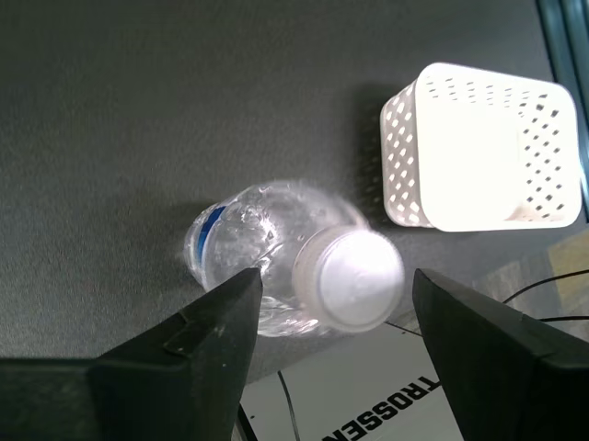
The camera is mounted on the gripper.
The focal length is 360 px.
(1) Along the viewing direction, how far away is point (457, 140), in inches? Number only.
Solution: 13.8
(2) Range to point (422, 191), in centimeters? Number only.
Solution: 27.0
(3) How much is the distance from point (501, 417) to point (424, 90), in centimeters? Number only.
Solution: 25.6
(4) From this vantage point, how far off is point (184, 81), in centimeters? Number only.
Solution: 26.5
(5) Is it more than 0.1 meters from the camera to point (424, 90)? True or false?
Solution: True.
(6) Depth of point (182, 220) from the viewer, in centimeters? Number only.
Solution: 25.9
